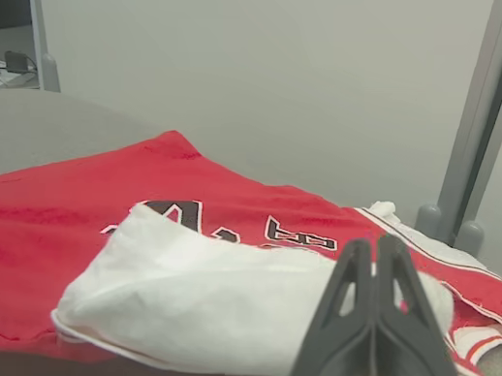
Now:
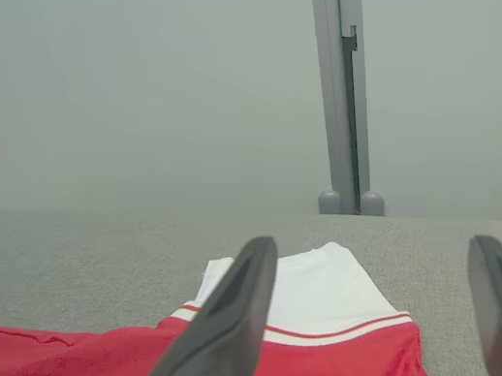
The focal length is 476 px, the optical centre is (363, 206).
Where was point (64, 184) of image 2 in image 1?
[197, 109]
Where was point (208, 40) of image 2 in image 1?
[372, 20]
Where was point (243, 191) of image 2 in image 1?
[351, 174]
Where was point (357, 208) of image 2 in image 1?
[454, 234]
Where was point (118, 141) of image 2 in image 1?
[256, 88]
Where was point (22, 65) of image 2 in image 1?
out of view
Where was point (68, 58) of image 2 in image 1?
out of view
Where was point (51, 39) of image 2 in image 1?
out of view
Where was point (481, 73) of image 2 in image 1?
out of view
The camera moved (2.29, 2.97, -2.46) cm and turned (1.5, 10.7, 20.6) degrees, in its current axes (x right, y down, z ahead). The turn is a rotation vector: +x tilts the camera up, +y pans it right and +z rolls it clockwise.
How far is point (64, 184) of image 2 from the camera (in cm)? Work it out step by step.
Match in image 1: (197, 109)
Lens distortion: small
Corrected for the turn = (197, 109) rotated by (-1.5, -10.7, -20.6) degrees = (67, 200)
Disparity in y = 200 − 184 = 16 px
Pixels from centre = 200 − 206 = -6 px
Depth = (focal length × move down − pixels from centre × move ahead) ÷ disparity = (476 × 2.97 − (-6) × (-2.46)) ÷ 16 = (1413.72 − 14.76) ÷ 16 = 1398.96 ÷ 16 = 87.4 cm
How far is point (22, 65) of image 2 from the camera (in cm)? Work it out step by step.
Match in image 1: out of view, so can't triangulate
Depth ≈ 77.5 cm
